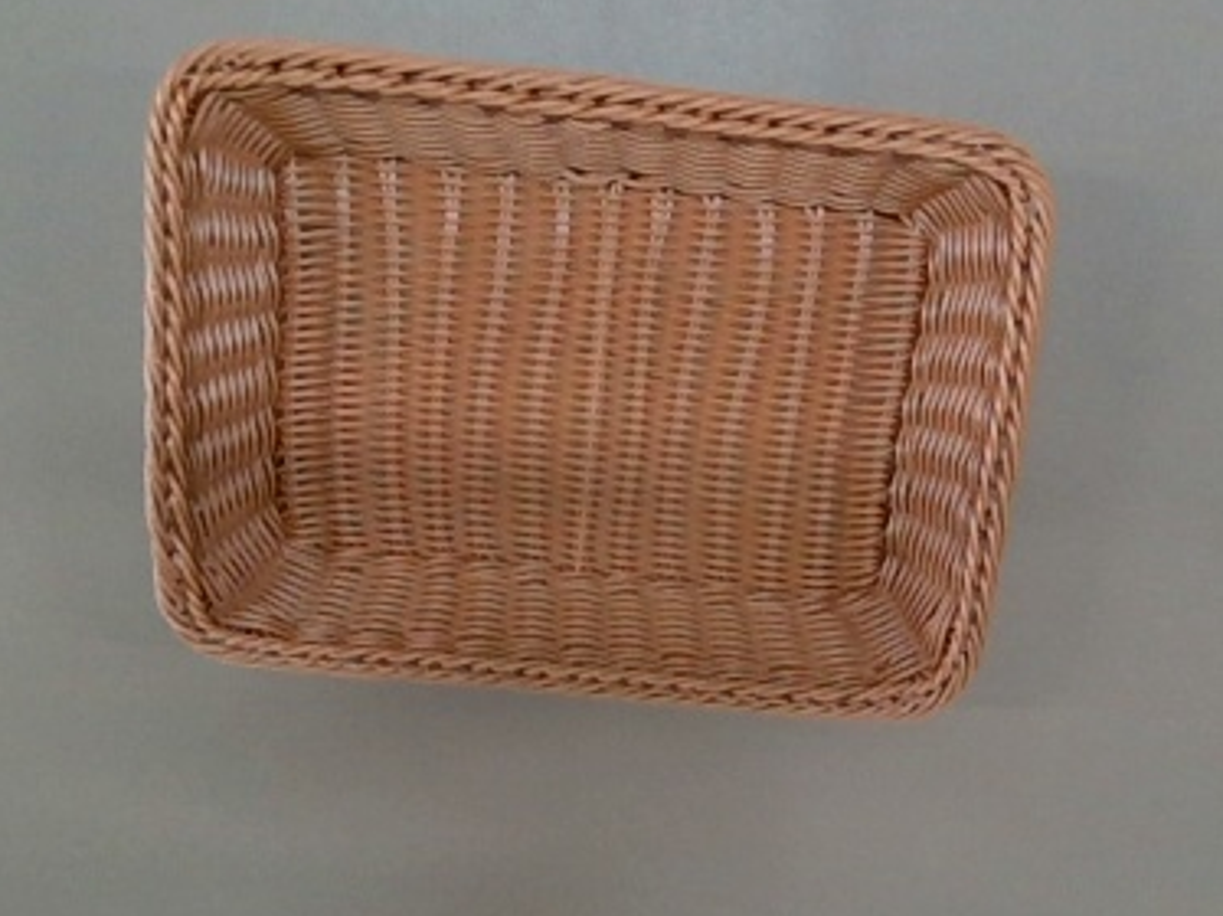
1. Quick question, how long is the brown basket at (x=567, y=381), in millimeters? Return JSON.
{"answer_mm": 342}
